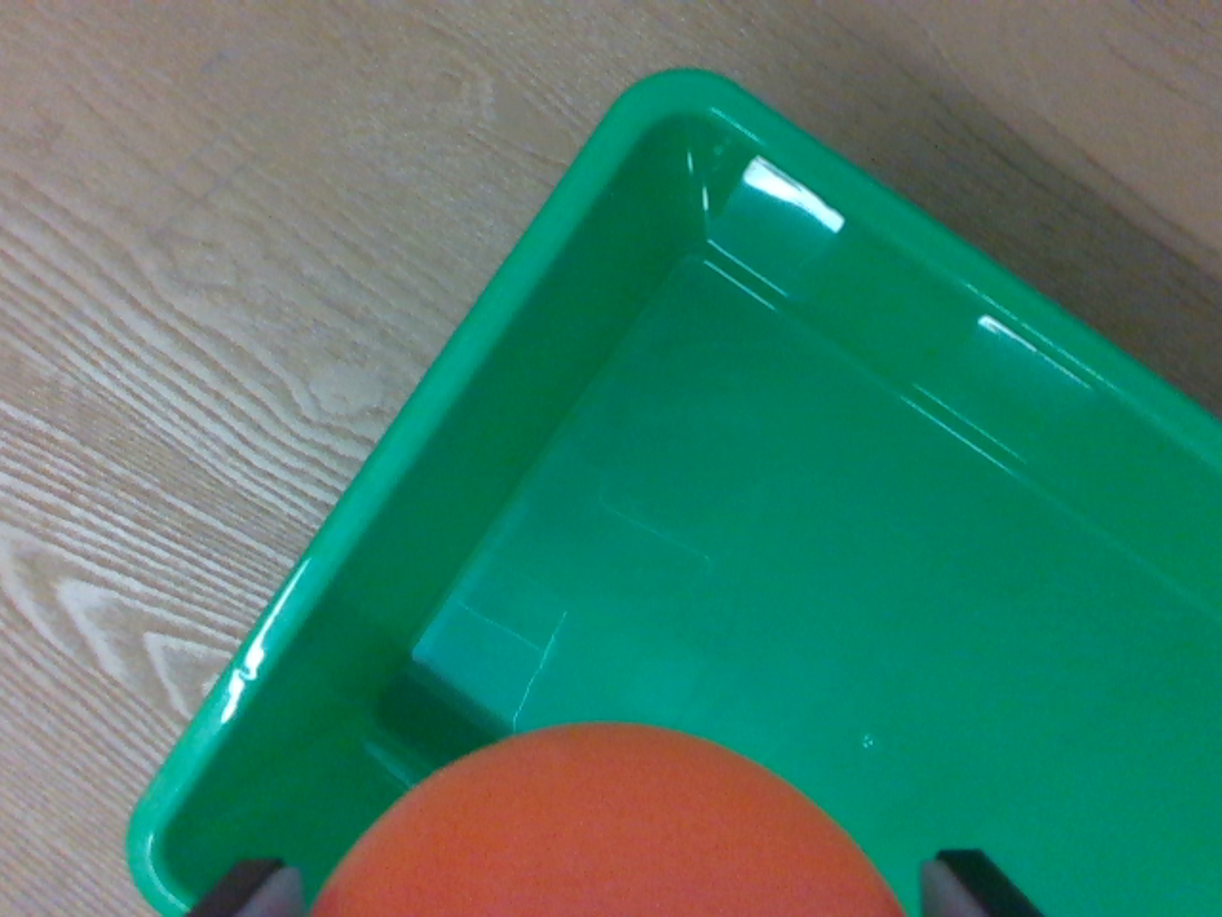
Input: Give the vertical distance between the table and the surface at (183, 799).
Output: About 13.5 centimetres
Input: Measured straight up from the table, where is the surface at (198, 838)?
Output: About 11.2 centimetres
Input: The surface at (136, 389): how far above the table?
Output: About 0.0 centimetres
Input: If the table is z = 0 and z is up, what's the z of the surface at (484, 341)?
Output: About 13.9 centimetres
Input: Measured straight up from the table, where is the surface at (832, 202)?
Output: About 12.6 centimetres
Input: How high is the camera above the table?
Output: About 46.0 centimetres
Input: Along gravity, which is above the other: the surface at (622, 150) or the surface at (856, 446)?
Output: The surface at (622, 150)
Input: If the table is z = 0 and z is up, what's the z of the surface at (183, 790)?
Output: About 13.6 centimetres
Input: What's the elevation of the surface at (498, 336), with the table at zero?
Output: About 13.7 centimetres
